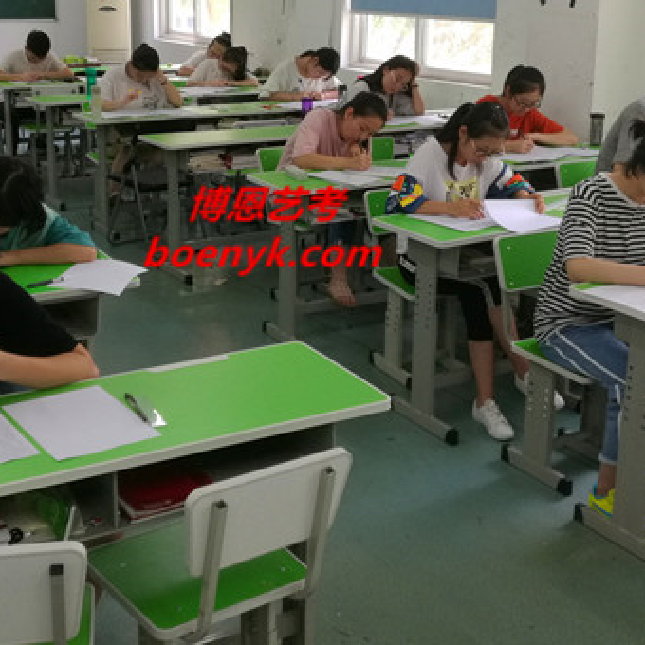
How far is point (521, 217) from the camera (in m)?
3.708
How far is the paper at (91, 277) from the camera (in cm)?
301.3
